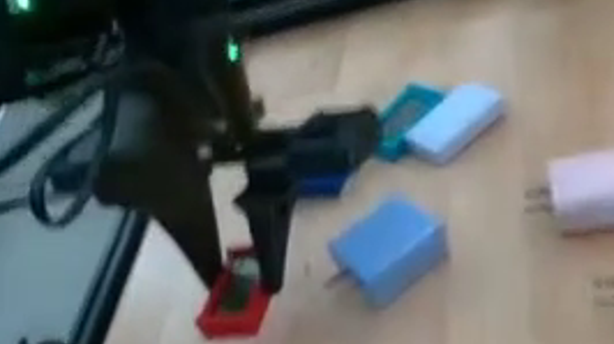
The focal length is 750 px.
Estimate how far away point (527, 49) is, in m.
0.544
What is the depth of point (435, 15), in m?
0.617
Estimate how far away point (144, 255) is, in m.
0.549
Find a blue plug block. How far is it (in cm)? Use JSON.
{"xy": [386, 252], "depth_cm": 42.5}
